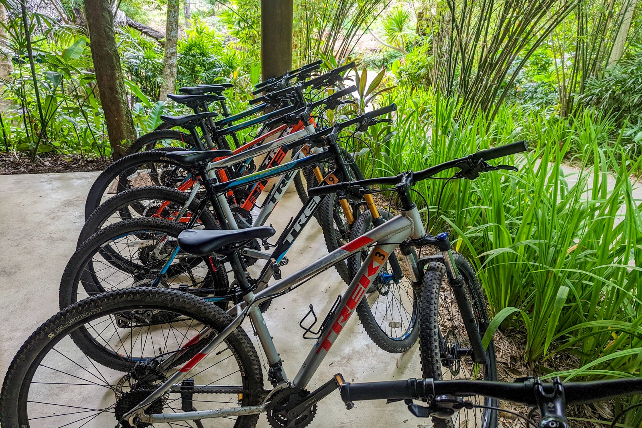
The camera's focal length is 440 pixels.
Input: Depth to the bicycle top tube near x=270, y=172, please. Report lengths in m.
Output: As far as I can tell, the bicycle top tube near x=270, y=172 is 1.70 metres from the camera.
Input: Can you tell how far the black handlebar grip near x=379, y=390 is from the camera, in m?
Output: In this image, the depth of the black handlebar grip near x=379, y=390 is roughly 0.78 metres.
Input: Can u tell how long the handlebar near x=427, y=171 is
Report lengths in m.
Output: Tip to tip, the handlebar near x=427, y=171 measures about 0.62 metres.
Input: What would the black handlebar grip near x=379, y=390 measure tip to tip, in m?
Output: The longest measurement of the black handlebar grip near x=379, y=390 is around 0.13 metres.
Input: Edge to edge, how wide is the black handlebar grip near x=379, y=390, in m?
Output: The breadth of the black handlebar grip near x=379, y=390 is about 0.03 metres.
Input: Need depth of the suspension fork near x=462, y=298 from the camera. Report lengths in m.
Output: The suspension fork near x=462, y=298 appears at a camera distance of 1.37 metres.
